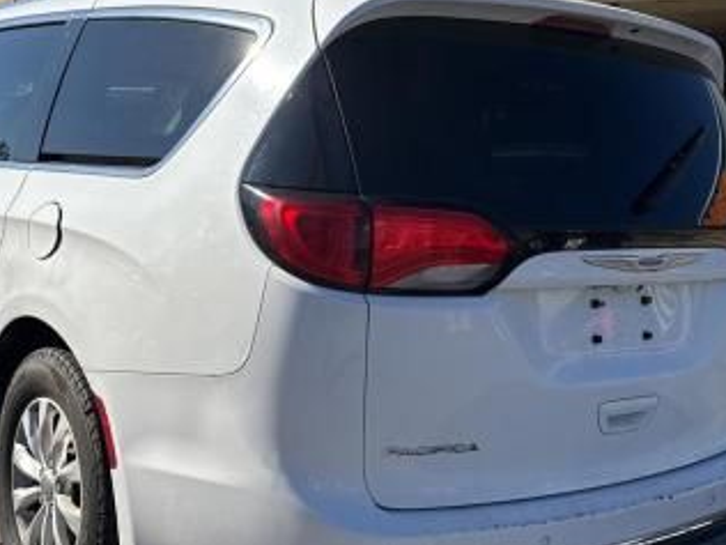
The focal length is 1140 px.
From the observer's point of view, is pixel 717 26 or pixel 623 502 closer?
pixel 623 502

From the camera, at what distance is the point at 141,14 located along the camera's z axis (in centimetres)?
328

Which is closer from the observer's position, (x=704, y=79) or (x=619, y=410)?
(x=619, y=410)

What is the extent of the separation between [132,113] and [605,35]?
4.28 feet

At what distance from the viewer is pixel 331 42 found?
264cm

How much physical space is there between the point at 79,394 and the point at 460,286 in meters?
1.06

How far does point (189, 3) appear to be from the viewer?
3.12 meters

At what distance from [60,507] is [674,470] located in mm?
1650

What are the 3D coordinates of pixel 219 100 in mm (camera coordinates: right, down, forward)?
(-354, -424, 2769)

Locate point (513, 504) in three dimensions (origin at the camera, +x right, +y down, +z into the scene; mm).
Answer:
(344, 535, 2661)

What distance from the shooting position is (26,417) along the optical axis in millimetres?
3235

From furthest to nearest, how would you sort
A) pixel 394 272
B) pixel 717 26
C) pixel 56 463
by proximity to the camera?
1. pixel 717 26
2. pixel 56 463
3. pixel 394 272

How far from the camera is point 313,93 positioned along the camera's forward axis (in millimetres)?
2585

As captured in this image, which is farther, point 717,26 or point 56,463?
point 717,26

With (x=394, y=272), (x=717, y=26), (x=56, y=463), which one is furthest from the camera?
(x=717, y=26)

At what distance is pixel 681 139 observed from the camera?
324 cm

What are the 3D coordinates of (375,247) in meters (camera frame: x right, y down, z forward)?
(0.03, -0.06, 2.48)

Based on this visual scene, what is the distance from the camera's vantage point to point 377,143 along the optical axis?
8.47 ft

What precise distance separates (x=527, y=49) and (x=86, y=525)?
167 cm

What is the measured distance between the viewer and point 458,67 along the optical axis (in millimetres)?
2779

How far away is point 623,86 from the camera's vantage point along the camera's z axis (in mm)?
3137

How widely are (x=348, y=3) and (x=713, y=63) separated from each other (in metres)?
1.35

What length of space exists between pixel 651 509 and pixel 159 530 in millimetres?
1226
